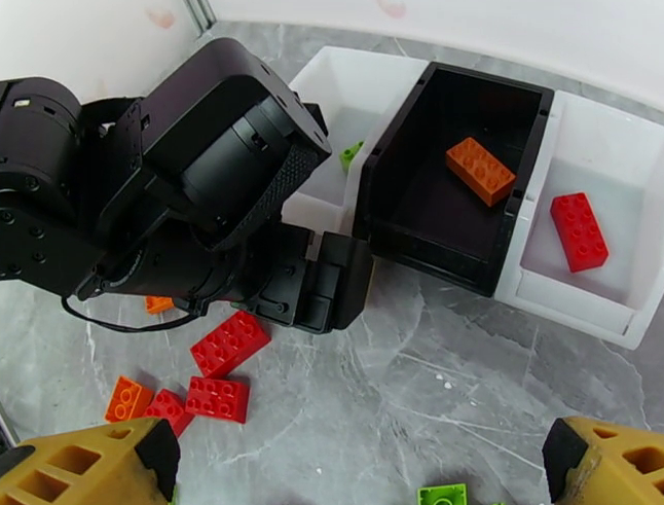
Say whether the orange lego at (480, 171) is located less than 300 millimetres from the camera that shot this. No.
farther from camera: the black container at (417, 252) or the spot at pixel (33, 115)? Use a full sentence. Comparing the spot at pixel (33, 115) and the black container at (417, 252), the more distant object is the black container at (417, 252).
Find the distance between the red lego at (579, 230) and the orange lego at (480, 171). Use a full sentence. The direct distance between the red lego at (579, 230) and the orange lego at (480, 171) works out to 103 millimetres.
